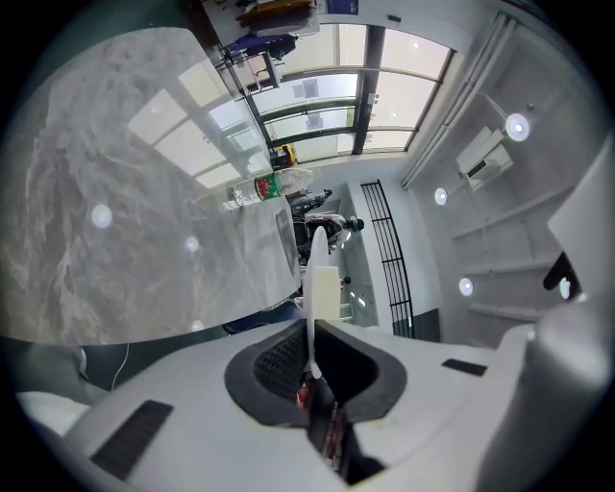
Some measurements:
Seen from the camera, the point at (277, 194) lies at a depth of 0.38 m.
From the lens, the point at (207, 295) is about 0.22 m away.
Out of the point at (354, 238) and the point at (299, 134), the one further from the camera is the point at (354, 238).
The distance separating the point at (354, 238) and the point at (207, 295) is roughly 5.81 m.
